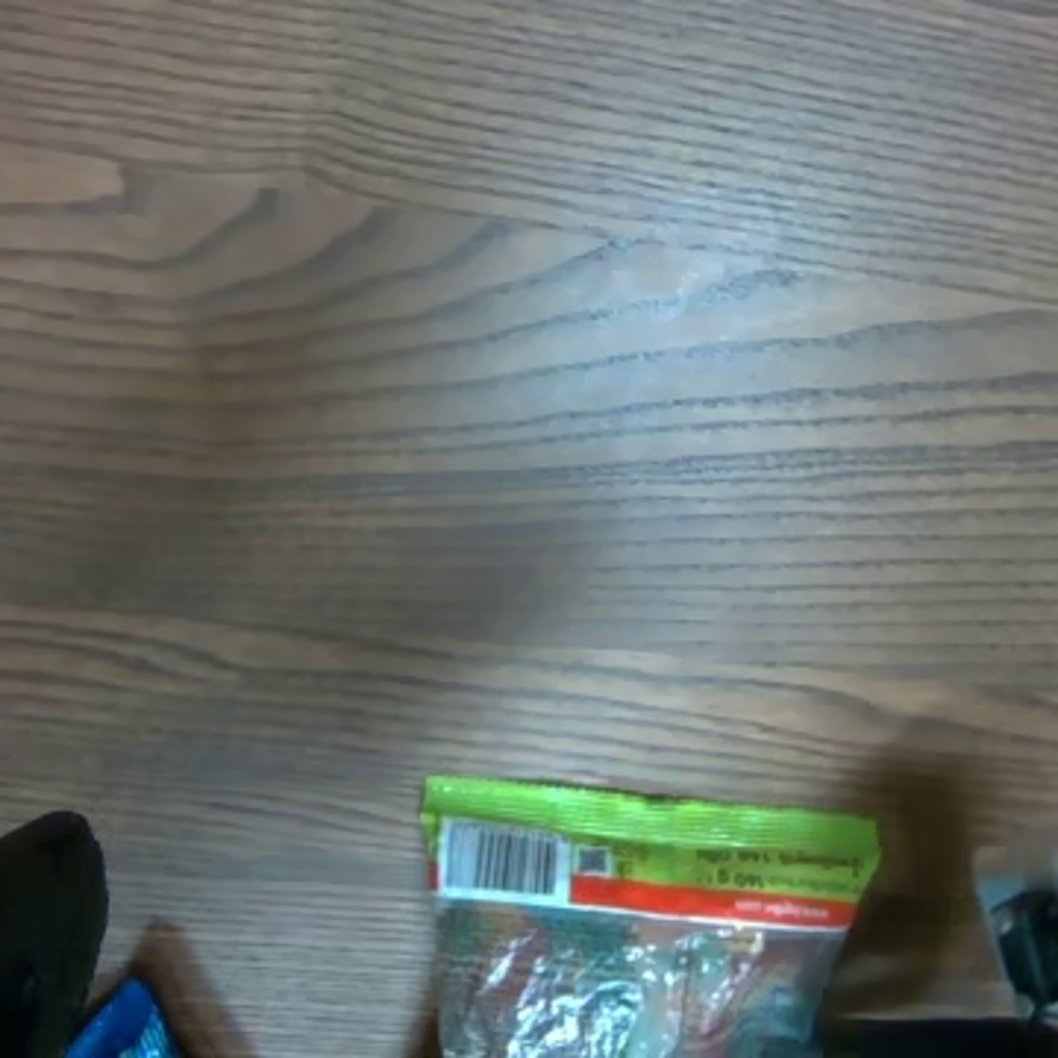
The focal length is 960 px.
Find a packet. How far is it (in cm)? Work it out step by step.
Pixel: (642, 912)
Edges: (436, 916), (850, 916)
Apparent size = 850 − 436 = 414 px
Actual size ≈ 13.5 cm
Depth = focal length × actual size / apparent size = 960 × 13.5 / 414 = 31.3 cm
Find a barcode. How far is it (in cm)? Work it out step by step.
Pixel: (501, 862)
Edges: (439, 858), (568, 864)
Apparent size = √((568 − 439)² + (864 − 858)²) = 129 px
Actual size ≈ 4.0 cm
Depth = focal length × actual size / apparent size = 960 × 4.0 / 129 = 29.8 cm
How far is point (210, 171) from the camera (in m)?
0.251
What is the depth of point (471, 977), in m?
0.300
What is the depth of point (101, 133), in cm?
24.6
